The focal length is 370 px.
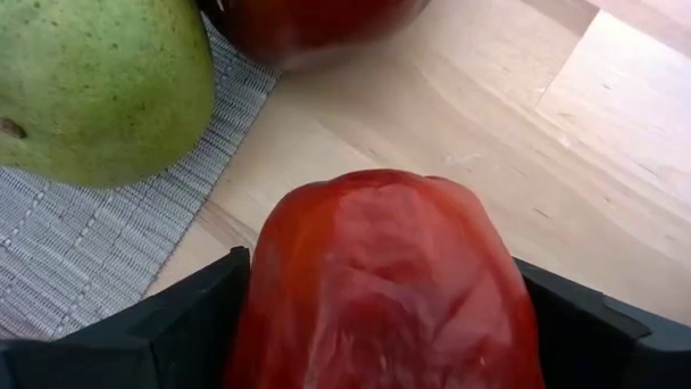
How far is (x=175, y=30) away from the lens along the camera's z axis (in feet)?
0.30

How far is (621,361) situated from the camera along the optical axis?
6.3cm

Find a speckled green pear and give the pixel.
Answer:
[90, 76]

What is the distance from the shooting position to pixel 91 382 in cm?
4.5

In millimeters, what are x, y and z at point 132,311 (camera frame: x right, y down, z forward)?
(-39, 21, 66)

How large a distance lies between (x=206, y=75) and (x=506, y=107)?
0.335 feet

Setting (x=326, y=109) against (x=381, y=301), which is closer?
(x=381, y=301)

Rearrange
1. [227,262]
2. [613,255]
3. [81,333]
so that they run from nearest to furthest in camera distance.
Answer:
[81,333] < [227,262] < [613,255]

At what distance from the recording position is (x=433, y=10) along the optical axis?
0.461 ft

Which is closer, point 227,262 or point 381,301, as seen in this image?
point 381,301

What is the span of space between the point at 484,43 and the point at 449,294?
0.11m

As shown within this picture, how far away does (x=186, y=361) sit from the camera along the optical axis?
2.70 inches

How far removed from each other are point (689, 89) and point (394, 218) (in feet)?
0.45

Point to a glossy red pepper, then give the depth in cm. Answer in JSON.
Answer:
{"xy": [384, 289], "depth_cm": 6.6}

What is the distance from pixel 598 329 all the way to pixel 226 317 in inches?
3.00

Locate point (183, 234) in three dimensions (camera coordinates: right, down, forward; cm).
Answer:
(-5.8, 1.4, 13.0)

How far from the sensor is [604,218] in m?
0.13

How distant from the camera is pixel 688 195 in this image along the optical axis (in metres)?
0.13

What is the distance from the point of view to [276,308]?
0.07 m
